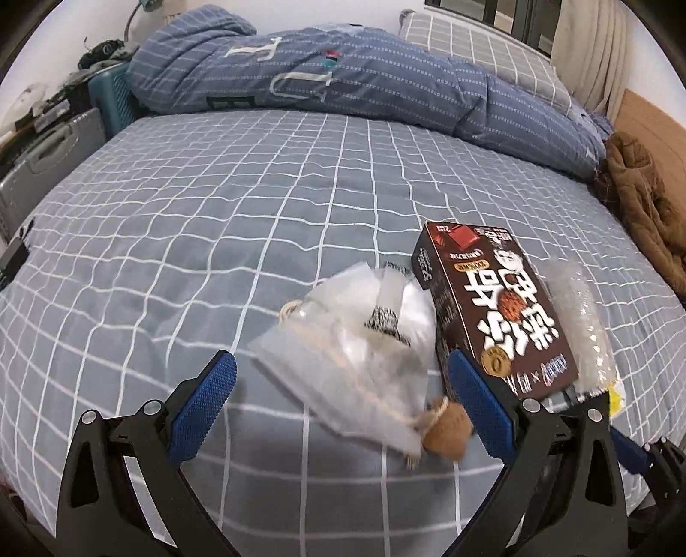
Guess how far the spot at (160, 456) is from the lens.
roughly 0.044 m
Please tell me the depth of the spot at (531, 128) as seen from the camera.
roughly 0.485 m
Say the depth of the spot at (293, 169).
roughly 0.337 m
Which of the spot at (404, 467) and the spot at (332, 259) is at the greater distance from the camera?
the spot at (332, 259)
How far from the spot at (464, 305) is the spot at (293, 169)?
roughly 0.289 m
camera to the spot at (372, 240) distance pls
roughly 0.246 m
